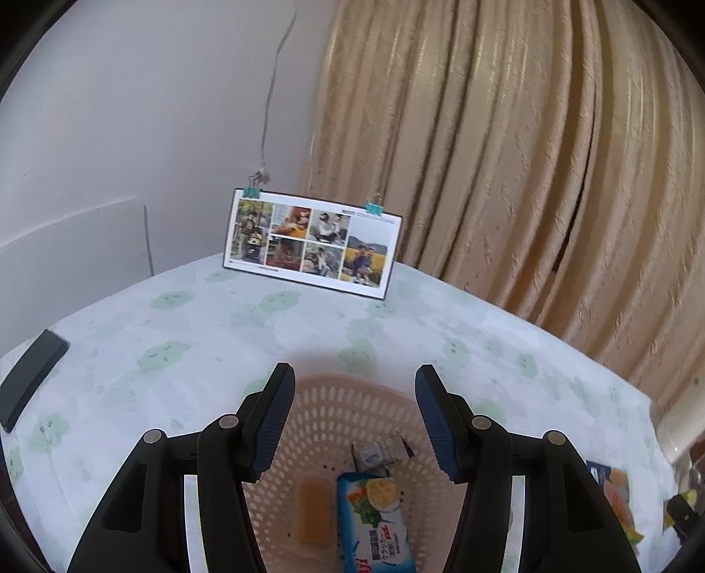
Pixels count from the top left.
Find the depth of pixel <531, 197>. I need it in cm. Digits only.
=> 65
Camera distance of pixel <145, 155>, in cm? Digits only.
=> 54
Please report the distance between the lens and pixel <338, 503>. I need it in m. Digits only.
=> 0.16
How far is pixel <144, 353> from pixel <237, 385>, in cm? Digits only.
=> 13
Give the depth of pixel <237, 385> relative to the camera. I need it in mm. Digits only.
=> 250
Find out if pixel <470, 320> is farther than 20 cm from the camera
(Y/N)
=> Y
